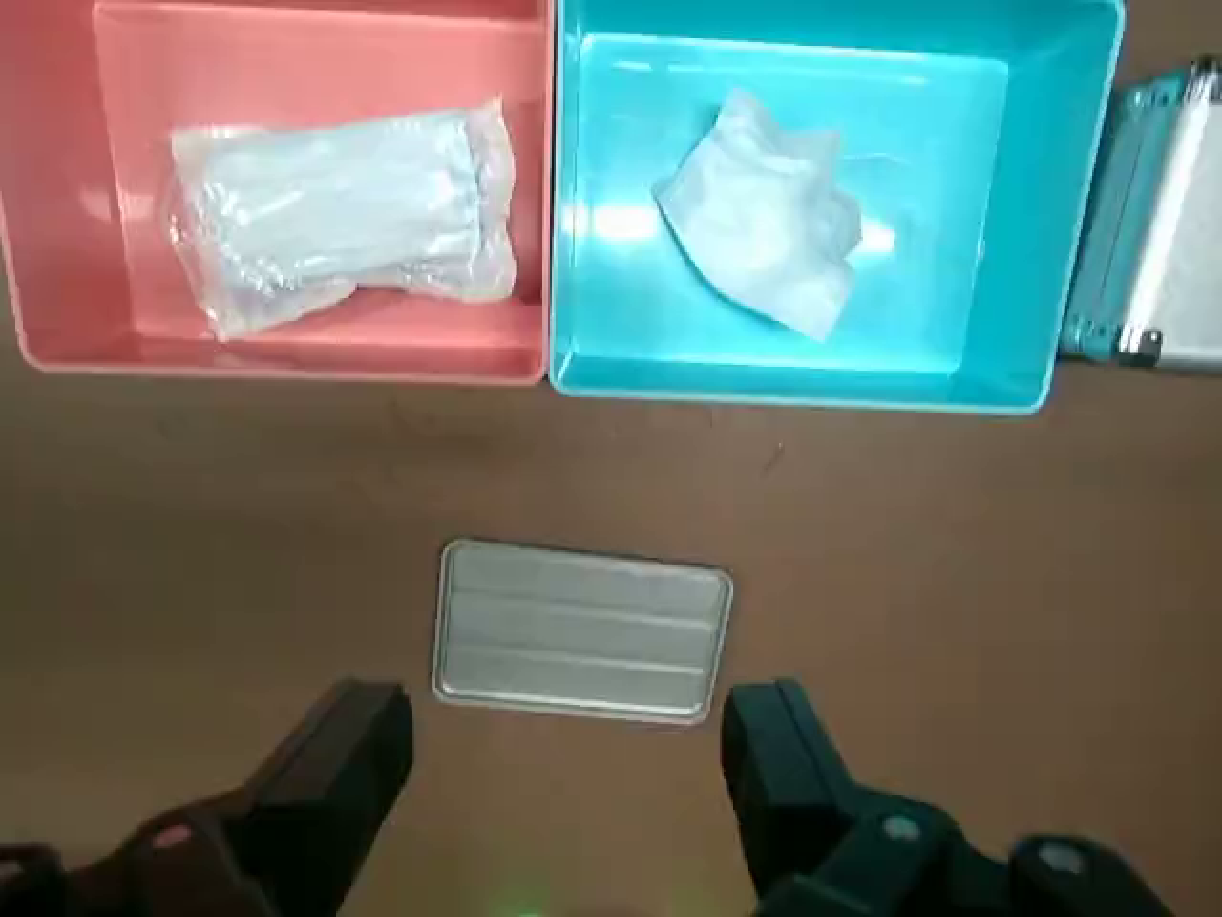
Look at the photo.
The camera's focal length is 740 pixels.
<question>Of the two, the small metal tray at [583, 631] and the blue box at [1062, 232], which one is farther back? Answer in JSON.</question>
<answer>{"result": "small metal tray"}</answer>
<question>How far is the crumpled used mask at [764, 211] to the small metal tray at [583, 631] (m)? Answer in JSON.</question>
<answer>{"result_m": 0.355}</answer>
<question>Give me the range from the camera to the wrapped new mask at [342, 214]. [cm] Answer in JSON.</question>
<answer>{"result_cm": 48.6}</answer>
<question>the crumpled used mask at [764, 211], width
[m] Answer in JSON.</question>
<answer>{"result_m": 0.134}</answer>
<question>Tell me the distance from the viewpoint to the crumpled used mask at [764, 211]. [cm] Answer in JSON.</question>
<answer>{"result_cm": 50.7}</answer>
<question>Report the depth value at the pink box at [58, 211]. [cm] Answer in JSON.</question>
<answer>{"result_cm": 46.0}</answer>
